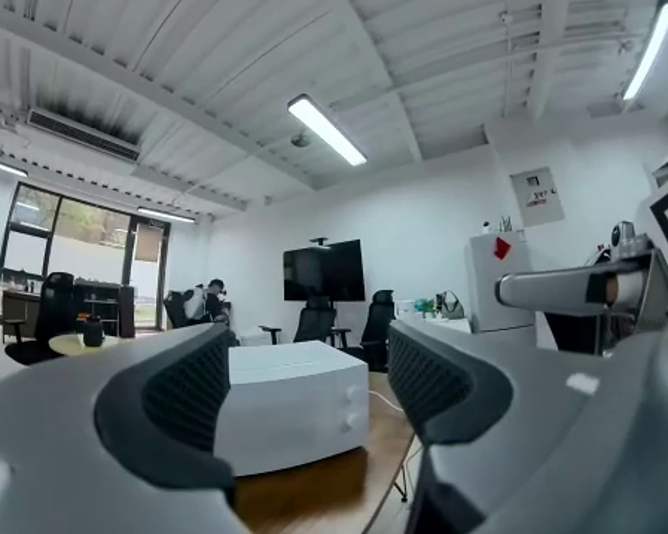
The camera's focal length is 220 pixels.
**Question:** please estimate depth for point (x=334, y=20)
[a] 2 feet
[b] 3 feet
**Answer:** b

**Question:** What is the depth value of point (x=220, y=136)?
[a] 14 feet
[b] 6 feet
[c] 3 feet
**Answer:** b

**Question:** Please give distance of point (x=142, y=206) from the microwave at (x=298, y=406).
[a] 4 feet
[b] 10 feet
[c] 6 feet
[d] 16 feet
**Answer:** d

**Question:** Does point (x=442, y=101) appear closer to the camera than the microwave at (x=298, y=406) in this picture?
[a] Yes
[b] No
**Answer:** b

**Question:** Depth estimate for point (x=482, y=42), please.
[a] 26 feet
[b] 7 feet
[c] 4 feet
[d] 13 feet
**Answer:** c

**Question:** the camera and point (x=426, y=252) less than 4.3 feet apart?
[a] No
[b] Yes
**Answer:** a

**Question:** So is point (x=142, y=206) further from the camera than 6.7 feet, would you say?
[a] No
[b] Yes
**Answer:** b

